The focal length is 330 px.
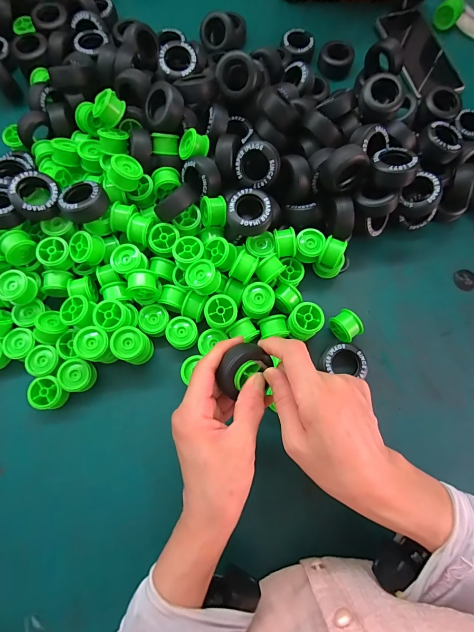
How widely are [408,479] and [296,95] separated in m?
0.45

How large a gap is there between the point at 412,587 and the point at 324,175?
0.38 m

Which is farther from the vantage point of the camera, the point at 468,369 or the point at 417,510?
the point at 468,369

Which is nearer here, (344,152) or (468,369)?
(344,152)

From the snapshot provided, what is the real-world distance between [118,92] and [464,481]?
59.7cm

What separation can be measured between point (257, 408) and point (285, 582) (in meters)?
0.17

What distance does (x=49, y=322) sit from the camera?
353 mm

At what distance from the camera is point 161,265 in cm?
36.9

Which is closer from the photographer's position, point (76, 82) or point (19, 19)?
point (76, 82)

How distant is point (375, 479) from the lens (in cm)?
23.6

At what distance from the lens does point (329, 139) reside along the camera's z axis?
0.36 metres

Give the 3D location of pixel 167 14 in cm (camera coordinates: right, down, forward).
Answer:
(-11.5, -49.6, 53.9)

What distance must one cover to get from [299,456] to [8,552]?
0.32 meters

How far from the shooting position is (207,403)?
10.18 inches

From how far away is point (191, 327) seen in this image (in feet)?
1.19

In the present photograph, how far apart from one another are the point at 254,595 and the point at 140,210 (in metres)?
0.40

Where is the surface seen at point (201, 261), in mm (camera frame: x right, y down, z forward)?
(-37, -58, 348)

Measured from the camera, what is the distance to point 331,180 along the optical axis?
35.3 cm

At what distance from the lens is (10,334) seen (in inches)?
13.96

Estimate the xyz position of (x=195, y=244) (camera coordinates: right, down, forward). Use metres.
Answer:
(-0.045, -0.078, 0.357)

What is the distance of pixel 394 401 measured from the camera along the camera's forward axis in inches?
14.90

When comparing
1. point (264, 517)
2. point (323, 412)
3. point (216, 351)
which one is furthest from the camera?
point (264, 517)

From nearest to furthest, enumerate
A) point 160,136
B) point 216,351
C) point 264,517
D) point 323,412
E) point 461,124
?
1. point 323,412
2. point 216,351
3. point 264,517
4. point 160,136
5. point 461,124
